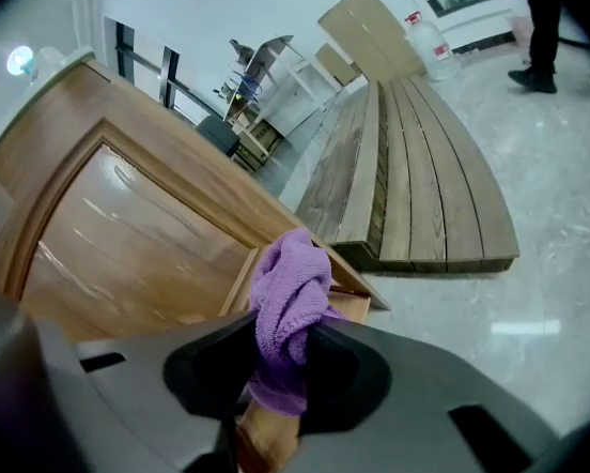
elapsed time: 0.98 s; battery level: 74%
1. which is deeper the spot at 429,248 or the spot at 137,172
spot at 429,248
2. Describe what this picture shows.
A gripper holds a purple cloth beside a wooden panelled piece of furniture, with wooden plank steps, a cluttered desk and part of a person in the room behind.
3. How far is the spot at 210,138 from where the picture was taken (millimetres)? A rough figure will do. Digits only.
1348
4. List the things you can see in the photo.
A purple cloth, a gripper, a wooden panelled piece of furniture, wooden plank steps, a large clear bottle, cardboard, a cluttered desk and a person's leg are in view.
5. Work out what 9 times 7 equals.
Nine times seven equals 63.
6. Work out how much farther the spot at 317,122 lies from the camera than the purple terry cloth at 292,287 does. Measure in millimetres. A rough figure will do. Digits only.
951
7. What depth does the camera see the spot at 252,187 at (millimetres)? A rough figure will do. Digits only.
158
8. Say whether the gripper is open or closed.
The gripper is closed on a piece of cloth.
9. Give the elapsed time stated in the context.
0.98 s
